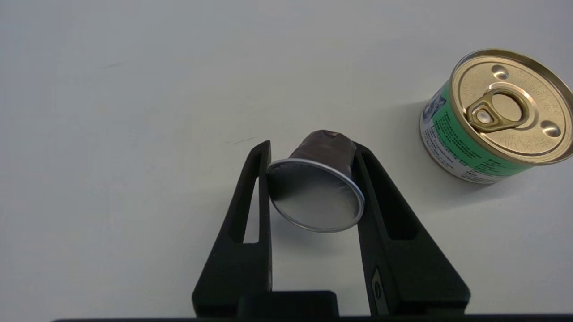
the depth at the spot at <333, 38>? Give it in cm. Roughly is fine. roughly 20 cm
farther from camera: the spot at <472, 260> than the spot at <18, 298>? yes
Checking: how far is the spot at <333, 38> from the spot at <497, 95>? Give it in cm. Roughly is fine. roughly 10 cm
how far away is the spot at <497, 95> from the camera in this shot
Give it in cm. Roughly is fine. roughly 14 cm
